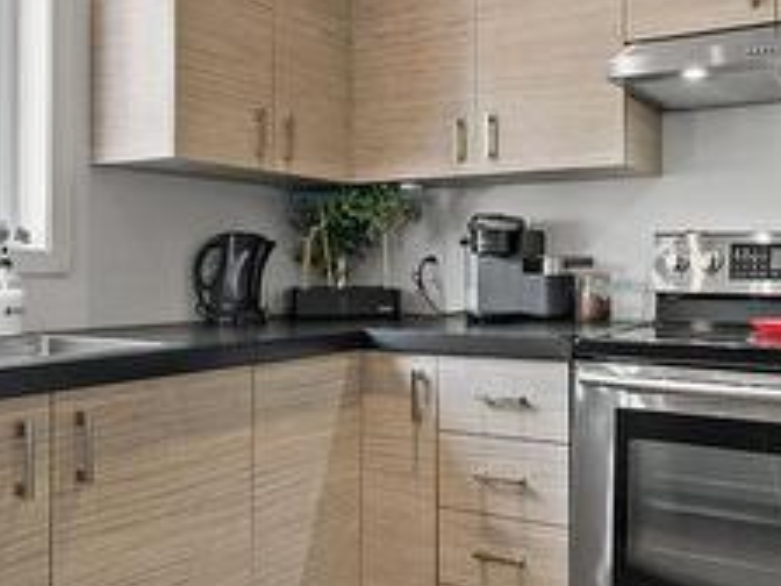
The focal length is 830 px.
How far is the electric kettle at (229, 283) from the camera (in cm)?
244.5
